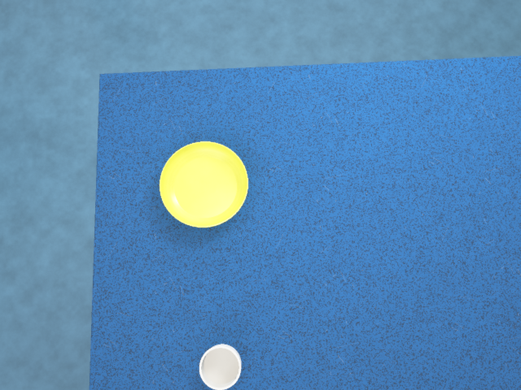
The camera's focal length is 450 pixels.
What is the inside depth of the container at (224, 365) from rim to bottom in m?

0.026 meters

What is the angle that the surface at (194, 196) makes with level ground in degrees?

0 degrees

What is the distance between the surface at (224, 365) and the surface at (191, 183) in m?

0.287 meters

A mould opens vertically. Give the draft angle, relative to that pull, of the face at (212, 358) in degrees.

90 degrees

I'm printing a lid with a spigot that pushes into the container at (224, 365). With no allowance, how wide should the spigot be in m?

0.055 meters

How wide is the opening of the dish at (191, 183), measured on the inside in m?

0.137 meters

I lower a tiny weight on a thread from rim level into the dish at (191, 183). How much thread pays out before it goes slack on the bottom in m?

0.023 meters

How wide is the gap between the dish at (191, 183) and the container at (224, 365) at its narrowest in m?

0.177 meters

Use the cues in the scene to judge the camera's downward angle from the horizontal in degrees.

77 degrees

